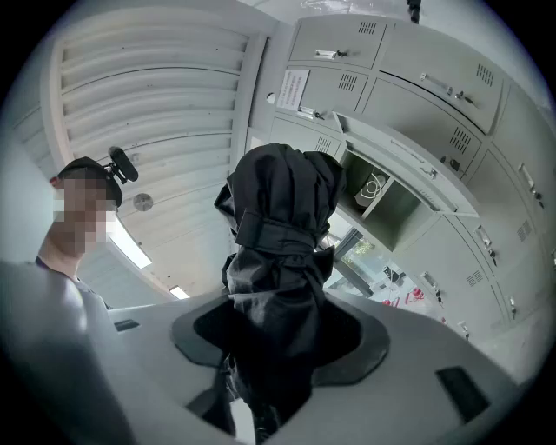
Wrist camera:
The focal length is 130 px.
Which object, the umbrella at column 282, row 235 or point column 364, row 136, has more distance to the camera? Point column 364, row 136
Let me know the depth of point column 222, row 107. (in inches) Roughly 44.6in
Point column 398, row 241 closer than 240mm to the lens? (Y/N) N
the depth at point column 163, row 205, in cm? Roughly 135.5cm
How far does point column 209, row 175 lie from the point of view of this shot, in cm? Roughly 160.3cm
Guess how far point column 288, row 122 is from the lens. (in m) Roughly 0.568m
